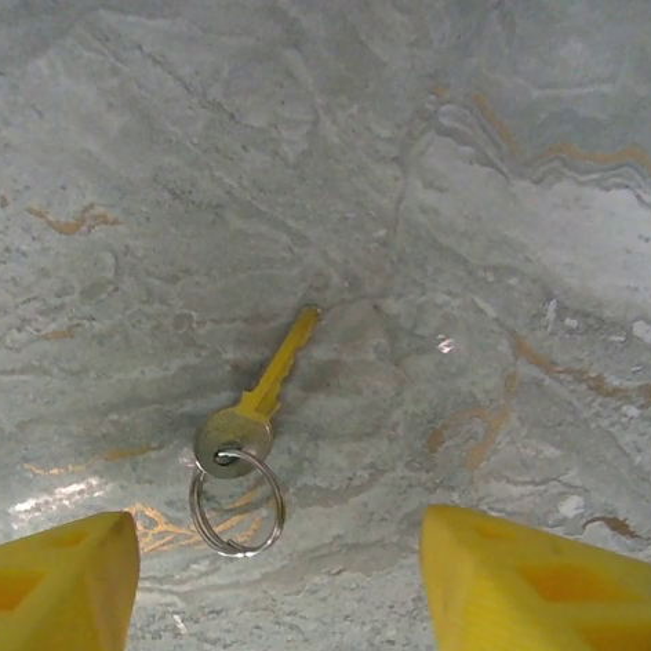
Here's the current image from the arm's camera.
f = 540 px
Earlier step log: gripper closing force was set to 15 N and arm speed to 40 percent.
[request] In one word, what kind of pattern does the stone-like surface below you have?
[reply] Veined
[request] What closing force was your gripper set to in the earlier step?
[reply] The gripper closing force was set to 15 N.
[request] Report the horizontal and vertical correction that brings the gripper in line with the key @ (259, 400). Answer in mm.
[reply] 4mm to the left, 15mm up
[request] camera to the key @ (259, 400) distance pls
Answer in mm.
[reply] 106mm
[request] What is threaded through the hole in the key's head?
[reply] A metal split ring
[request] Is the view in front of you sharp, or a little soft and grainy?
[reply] A little soft and grainy
